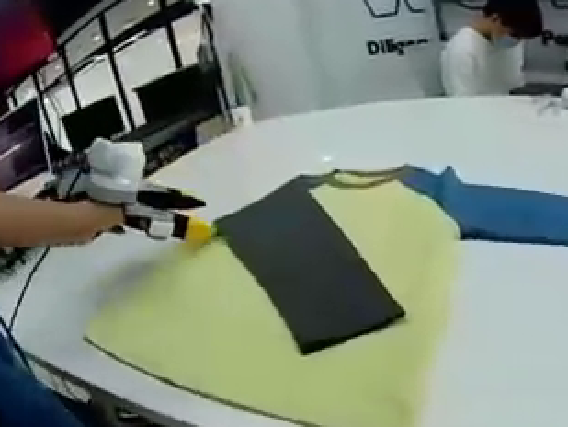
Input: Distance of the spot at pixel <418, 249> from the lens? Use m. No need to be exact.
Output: 0.37 m
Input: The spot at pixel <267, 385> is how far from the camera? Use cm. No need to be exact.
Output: 27 cm
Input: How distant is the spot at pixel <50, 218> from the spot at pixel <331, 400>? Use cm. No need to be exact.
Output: 39 cm
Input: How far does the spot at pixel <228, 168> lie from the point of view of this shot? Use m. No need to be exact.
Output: 0.90 m
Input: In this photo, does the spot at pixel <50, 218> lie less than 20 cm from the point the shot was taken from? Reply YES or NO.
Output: NO
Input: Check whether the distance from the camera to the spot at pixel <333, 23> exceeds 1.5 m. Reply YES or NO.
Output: YES
